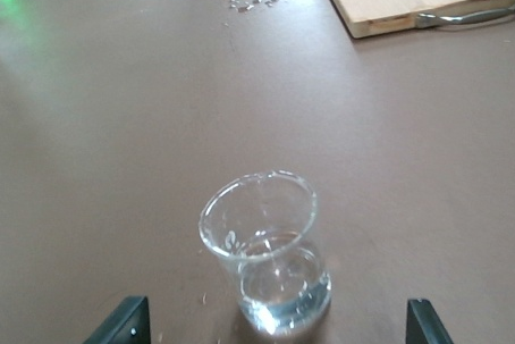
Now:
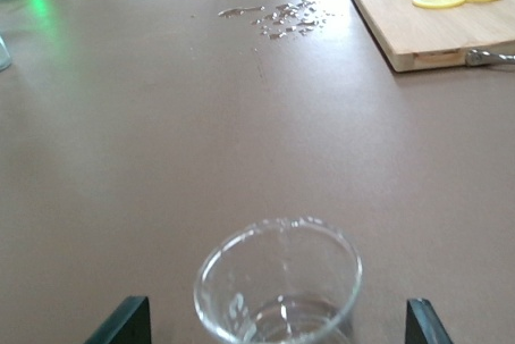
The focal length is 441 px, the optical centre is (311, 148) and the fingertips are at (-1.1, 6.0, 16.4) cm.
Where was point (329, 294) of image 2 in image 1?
[299, 227]
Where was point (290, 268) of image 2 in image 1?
[268, 213]
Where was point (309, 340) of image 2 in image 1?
[282, 250]
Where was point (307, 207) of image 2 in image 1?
[281, 165]
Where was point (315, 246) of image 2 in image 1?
[285, 192]
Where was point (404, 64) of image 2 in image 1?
[361, 31]
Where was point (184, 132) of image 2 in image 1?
[168, 108]
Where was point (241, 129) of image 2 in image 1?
[219, 102]
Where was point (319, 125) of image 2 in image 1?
[288, 93]
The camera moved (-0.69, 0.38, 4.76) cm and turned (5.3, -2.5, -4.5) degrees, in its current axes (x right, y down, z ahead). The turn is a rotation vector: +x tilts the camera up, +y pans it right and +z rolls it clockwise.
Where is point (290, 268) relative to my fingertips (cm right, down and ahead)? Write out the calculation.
Same point in image 1: (268, 213)
Lens distortion: small
With the camera's turn undone = (268, 213) rotated by (-5.3, 2.5, 4.5) degrees = (280, 252)
Disparity in y = 252 - 268 = -16 px
Pixels from centre = 252 - 148 = 104 px
Depth = (focal length * move down - pixels from centre * move ahead) / disparity = (441 * 0.38 - 104 * 4.76) / (-16) = (167.58 - 495.04) / (-16) = -327.46 / (-16) = 20.5 cm
Right of the camera = (x - centre x) * depth / focal length = (290 - 311) * 20.5 / 441 = -1.0 cm
Down from the camera = (y - centre y) * depth / focal length = (268 - 148) * 20.5 / 441 = 5.6 cm
Offset = (right, down, depth) - fingertips = (-1.0, 5.6, 20.5) - (-1.1, 6.0, 16.4) = (0.1, -0.4, 4.1) cm
Would closing now pinch that exact spot? no
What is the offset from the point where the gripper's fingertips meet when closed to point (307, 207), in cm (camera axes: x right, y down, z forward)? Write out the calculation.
Same point in image 1: (281, 165)
Lens distortion: small
With the camera's turn undone = (281, 165) rotated by (-5.3, 2.5, 4.5) degrees = (297, 204)
Disparity in x = 297 - 307 = -10 px
Pixels from centre = 297 - 311 = -14 px
Depth = (focal length * move right - pixels from centre * move ahead) / disparity = (441 * (-0.69) - (-14) * 4.76) / (-10) = (-304.29 - (-66.64)) / (-10) = -237.65 / (-10) = 23.8 cm
Right of the camera = (x - centre x) * depth / focal length = (307 - 311) * 23.8 / 441 = -0.2 cm
Down from the camera = (y - centre y) * depth / focal length = (207 - 148) * 23.8 / 441 = 3.2 cm
Offset = (right, down, depth) - fingertips = (-0.2, 3.2, 23.8) - (-1.1, 6.0, 16.4) = (0.9, -2.8, 7.4) cm
Would closing now pinch that exact spot? no
